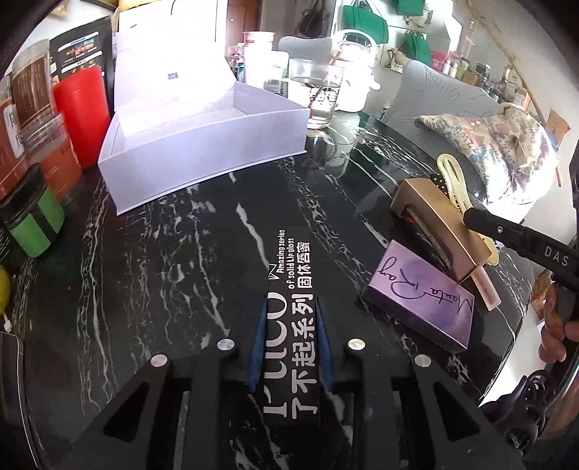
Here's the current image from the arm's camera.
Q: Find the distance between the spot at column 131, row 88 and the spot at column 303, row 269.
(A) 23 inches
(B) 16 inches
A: B
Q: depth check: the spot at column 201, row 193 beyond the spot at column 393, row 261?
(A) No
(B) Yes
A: B
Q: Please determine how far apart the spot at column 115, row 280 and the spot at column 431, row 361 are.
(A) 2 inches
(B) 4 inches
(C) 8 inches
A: C
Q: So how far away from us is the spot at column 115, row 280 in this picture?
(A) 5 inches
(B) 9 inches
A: A
